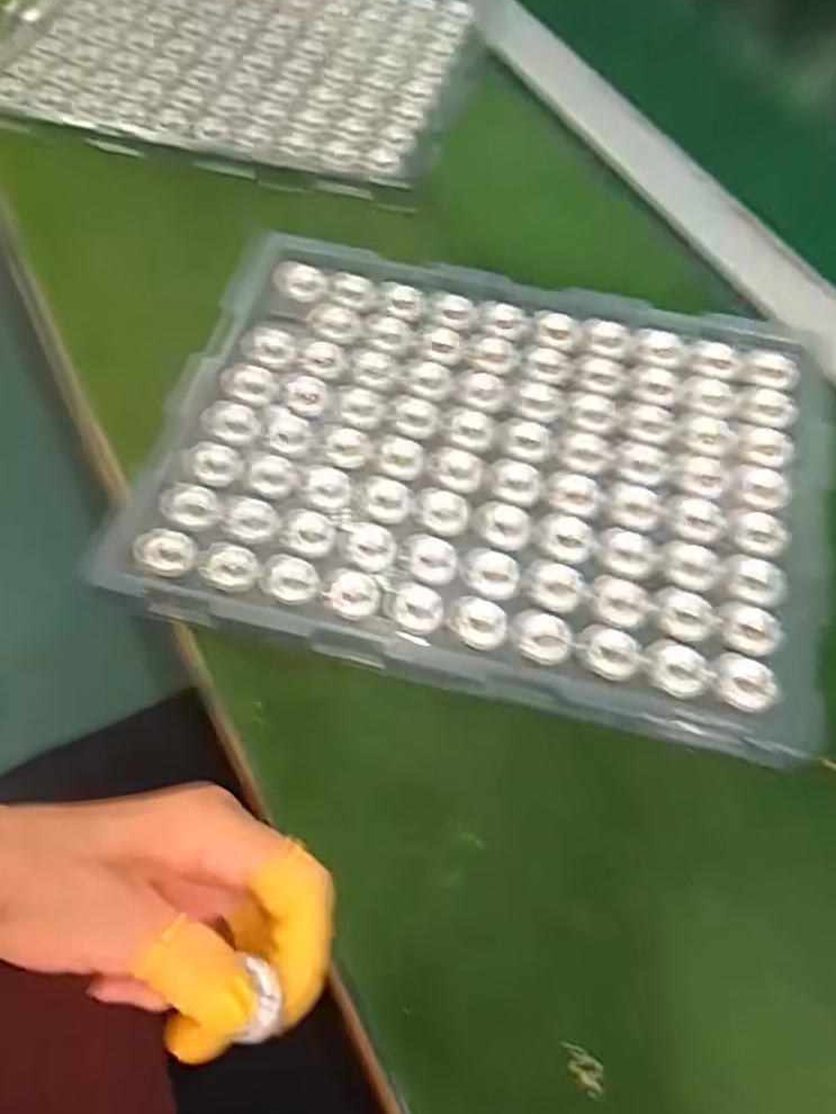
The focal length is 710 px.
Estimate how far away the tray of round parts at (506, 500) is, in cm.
37.4
